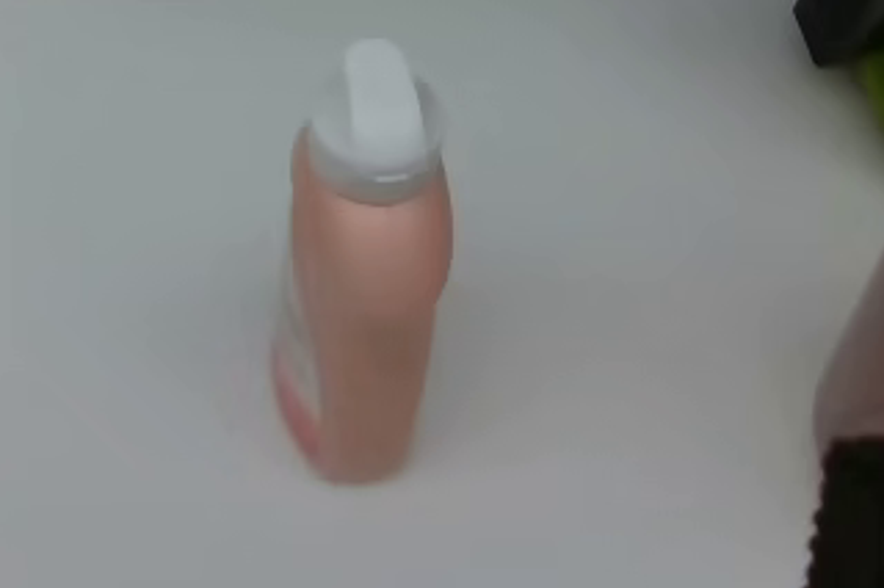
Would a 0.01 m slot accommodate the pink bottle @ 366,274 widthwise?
No.
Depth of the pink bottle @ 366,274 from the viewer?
13.4 in.
